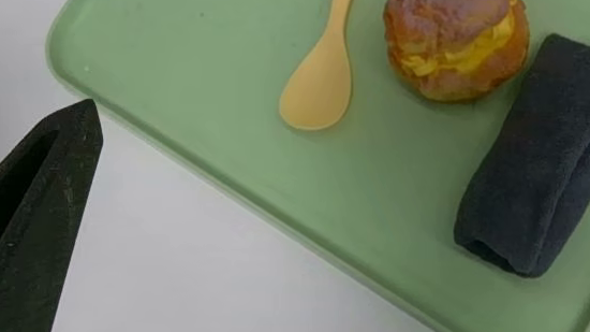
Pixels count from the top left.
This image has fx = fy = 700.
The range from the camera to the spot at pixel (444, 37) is 350 mm.
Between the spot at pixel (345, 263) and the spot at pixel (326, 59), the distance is 122 mm.
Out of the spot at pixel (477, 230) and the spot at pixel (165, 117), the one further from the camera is the spot at pixel (165, 117).
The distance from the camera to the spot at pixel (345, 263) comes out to 387 mm.
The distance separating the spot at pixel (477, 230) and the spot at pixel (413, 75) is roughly 92 mm.
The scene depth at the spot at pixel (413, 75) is 376 mm.
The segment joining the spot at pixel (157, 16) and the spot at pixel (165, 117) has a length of 73 mm.
